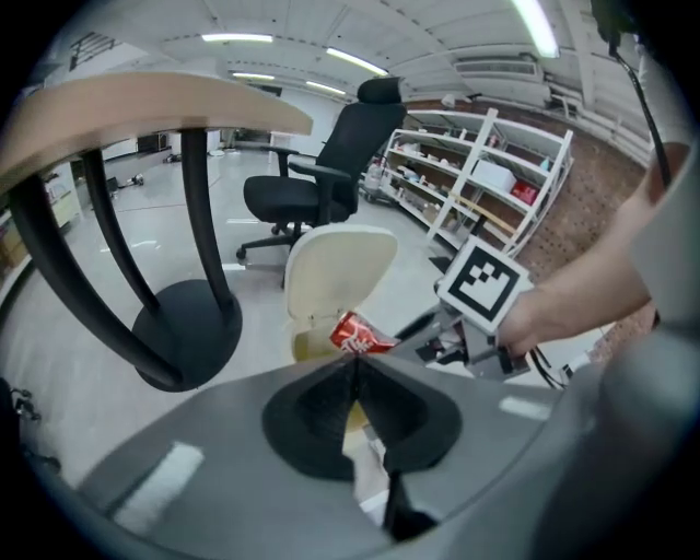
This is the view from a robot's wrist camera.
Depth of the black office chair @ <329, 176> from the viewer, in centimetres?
about 53 centimetres
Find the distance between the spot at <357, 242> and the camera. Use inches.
about 9 inches
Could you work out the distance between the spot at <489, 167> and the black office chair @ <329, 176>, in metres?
about 2.05 metres
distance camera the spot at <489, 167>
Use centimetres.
about 135 centimetres
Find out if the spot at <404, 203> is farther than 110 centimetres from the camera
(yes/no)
yes
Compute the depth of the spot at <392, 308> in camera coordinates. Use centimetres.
about 96 centimetres
